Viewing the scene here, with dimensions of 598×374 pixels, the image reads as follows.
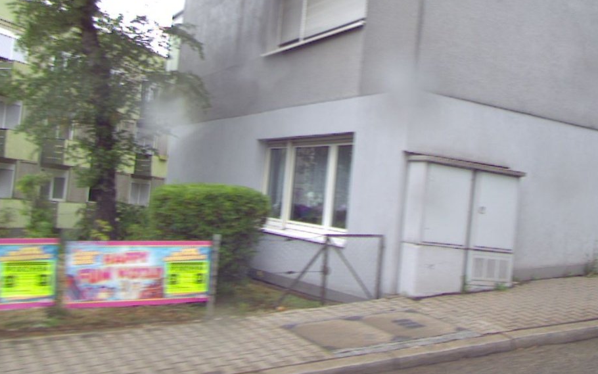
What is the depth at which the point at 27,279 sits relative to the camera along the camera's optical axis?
5.76m

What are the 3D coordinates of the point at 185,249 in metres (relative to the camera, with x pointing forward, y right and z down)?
(6.47, -1.13, 0.60)

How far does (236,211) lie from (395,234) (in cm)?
189

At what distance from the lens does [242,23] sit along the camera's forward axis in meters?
11.9

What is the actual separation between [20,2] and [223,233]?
5.36 meters

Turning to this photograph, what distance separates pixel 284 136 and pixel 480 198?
3651 millimetres

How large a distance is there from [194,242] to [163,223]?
908 mm

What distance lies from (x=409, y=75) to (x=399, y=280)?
7.53ft

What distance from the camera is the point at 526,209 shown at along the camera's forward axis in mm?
8605

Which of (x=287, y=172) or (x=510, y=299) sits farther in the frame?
(x=287, y=172)

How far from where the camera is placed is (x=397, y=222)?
24.9ft

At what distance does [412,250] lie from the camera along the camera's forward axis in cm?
743

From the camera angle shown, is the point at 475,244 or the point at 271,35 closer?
the point at 475,244

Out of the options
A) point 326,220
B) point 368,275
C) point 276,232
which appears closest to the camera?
point 368,275

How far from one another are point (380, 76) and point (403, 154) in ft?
3.36

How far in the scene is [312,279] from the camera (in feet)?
29.7

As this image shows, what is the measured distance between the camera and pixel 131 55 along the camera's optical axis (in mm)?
10532

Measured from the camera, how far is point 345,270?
8.33 meters

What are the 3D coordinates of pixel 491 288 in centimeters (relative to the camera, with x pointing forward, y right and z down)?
(794, 236, 119)

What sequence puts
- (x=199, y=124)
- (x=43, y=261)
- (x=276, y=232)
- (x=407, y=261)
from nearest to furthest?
(x=43, y=261) < (x=407, y=261) < (x=276, y=232) < (x=199, y=124)

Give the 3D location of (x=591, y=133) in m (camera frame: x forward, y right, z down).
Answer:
(9.23, 4.17, -0.74)

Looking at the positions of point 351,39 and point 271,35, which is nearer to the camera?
point 351,39

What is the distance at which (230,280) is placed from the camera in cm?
795
